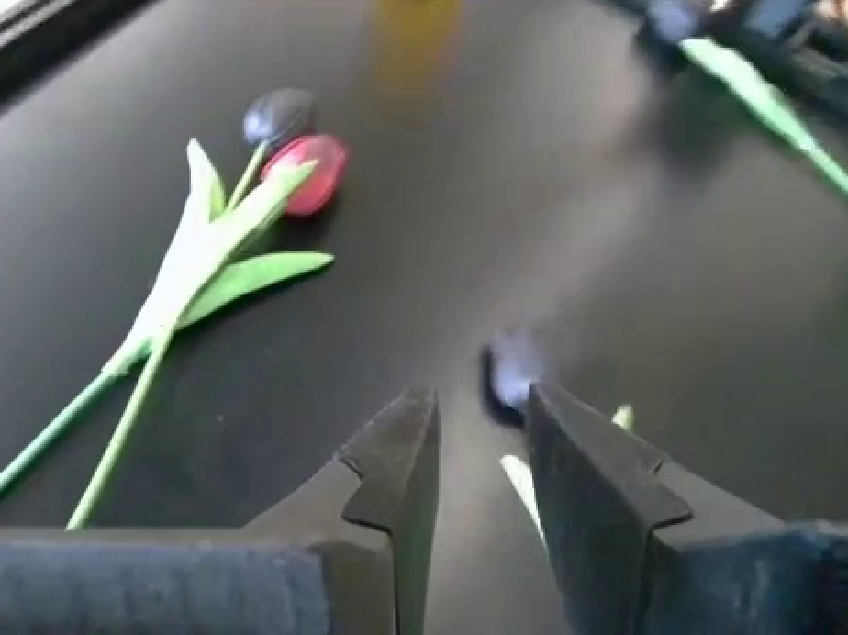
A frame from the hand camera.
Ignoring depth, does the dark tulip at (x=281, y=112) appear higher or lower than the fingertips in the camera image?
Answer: In the camera image, the dark tulip at (x=281, y=112) appears higher than the fingertips.
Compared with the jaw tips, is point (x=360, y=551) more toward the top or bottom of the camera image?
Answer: Point (x=360, y=551) is nearer the bottom of the camera image than the jaw tips.
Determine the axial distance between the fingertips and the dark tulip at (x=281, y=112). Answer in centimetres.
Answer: Estimated 23.4 centimetres.
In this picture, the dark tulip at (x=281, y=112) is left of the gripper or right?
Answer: Should be left.
